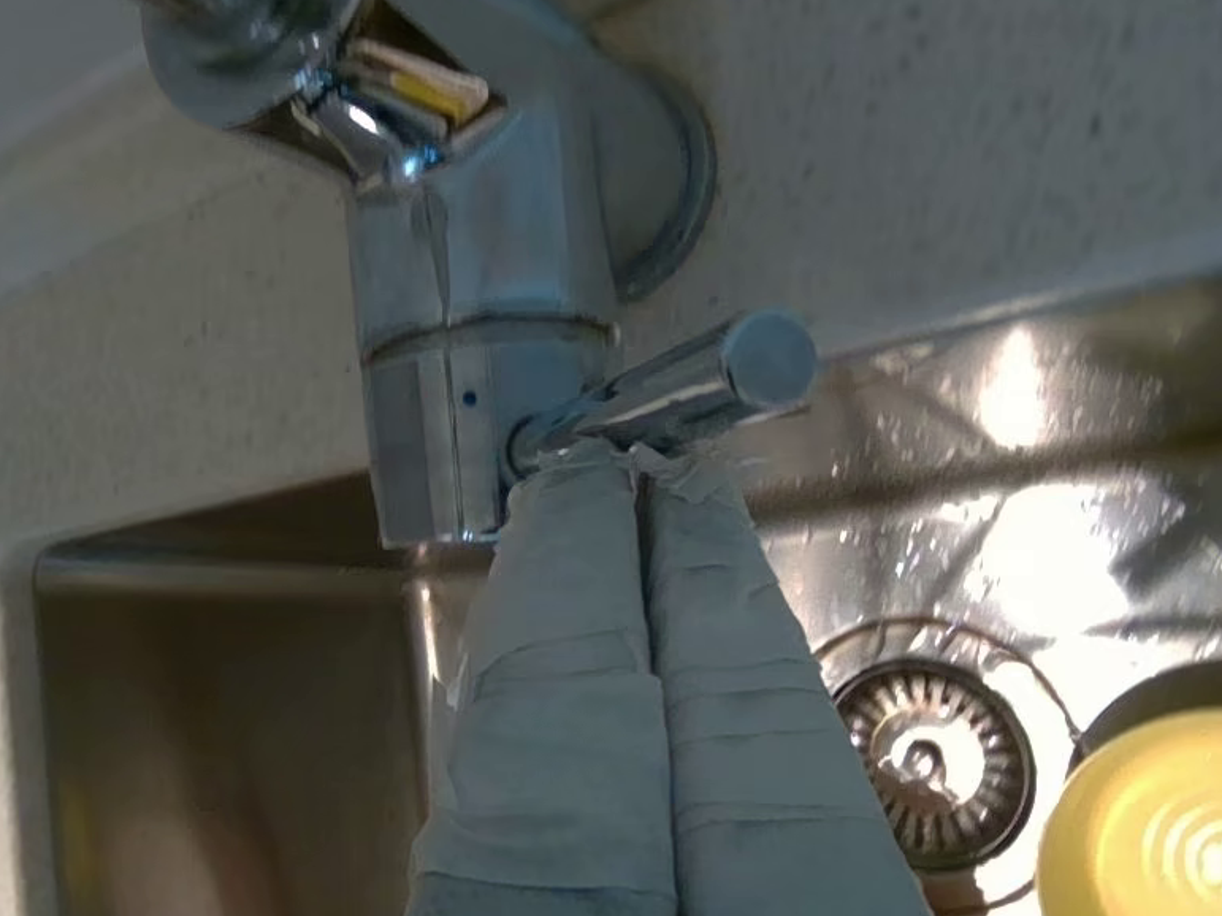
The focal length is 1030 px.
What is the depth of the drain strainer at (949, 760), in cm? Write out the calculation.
True size ~ 8.0 cm
Edges: (903, 660), (992, 855)
Size in pixels = sqrt((992 - 903)**2 + (855 - 660)**2) = 214 px
Distance = focal length * true size / size in pixels = 1030 * 8.0 / 214 = 38.5 cm
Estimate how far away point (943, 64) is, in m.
0.20
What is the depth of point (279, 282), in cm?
28.9
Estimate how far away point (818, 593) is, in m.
0.43
